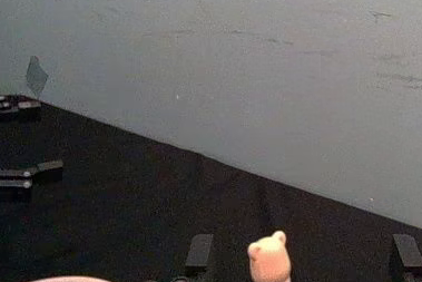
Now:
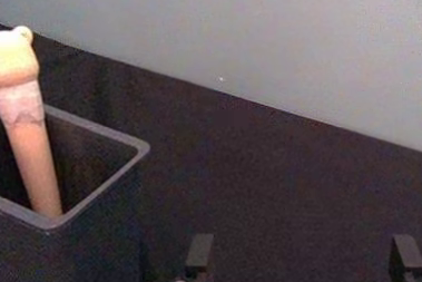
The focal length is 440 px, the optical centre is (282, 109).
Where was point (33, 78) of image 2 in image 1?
[288, 275]
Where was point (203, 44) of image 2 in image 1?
[354, 167]
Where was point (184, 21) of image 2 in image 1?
[336, 147]
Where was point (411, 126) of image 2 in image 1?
out of view
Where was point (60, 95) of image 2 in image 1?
[230, 219]
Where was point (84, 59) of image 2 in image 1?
[243, 180]
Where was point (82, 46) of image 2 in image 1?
[239, 165]
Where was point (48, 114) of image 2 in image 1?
out of view
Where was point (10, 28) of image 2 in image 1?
[177, 148]
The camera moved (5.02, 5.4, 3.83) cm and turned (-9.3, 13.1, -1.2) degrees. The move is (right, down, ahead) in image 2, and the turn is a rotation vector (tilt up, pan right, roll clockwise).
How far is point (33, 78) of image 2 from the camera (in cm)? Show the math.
Match in image 1: (288, 275)
Lens distortion: small
Corrected for the turn = (288, 275) rotated by (9.3, -13.1, 1.2) degrees = (185, 199)
Disparity in x = 185 - 33 = 152 px
Pixels from centre = 185 - 282 = -97 px
Depth = (focal length * move right - pixels from centre * move ahead) / disparity = (440 * 5.02 - (-97) * 3.83) / 152 = (2208.8 - (-371.51)) / 152 = 2580.31 / 152 = 17.0 cm
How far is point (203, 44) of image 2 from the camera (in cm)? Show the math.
Match in image 1: (354, 167)
Lens distortion: small
Corrected for the turn = (354, 167) rotated by (9.3, -13.1, 1.2) degrees = (252, 95)
Disparity in y = 95 - 44 = 51 px
Pixels from centre = 95 - 109 = -14 px
Depth = (focal length * move down - pixels from centre * move ahead) / disparity = (440 * 5.4 - (-14) * 3.83) / 51 = (2376 - (-53.62)) / 51 = 2429.62 / 51 = 47.6 cm
